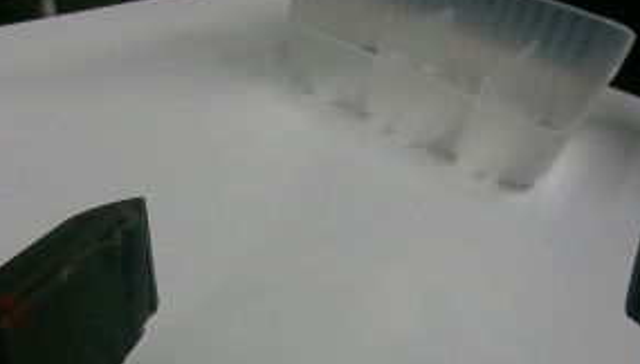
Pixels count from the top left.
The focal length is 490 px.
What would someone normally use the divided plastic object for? Sorting and holding small items
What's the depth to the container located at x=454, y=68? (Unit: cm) 44.0 centimetres
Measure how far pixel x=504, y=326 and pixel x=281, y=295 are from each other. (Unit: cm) 10.9 centimetres
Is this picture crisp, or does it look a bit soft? It looks rather soft and slightly blurry.
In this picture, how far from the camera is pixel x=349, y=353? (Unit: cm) 20.8 centimetres
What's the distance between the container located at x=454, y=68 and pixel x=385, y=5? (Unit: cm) 8.7 centimetres
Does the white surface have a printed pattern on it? No, it looks plain, apart from a tiny dark speck toward the right.
